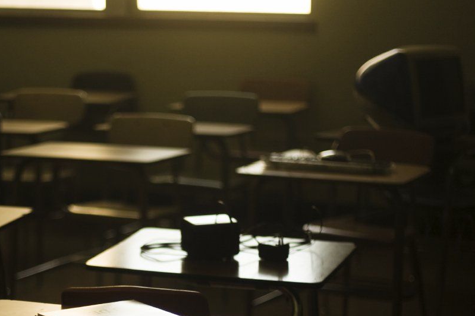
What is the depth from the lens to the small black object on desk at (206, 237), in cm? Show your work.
Opposite edges: (180, 237), (239, 237)
Real size across the line of sight: about 14.6 cm
Size in pixels = 239 - 180 = 59 px
Focal length: about 1050 px
Depth = focal length * real size / size in pixels = 1050 * 14.6 / 59 = 259.8 cm
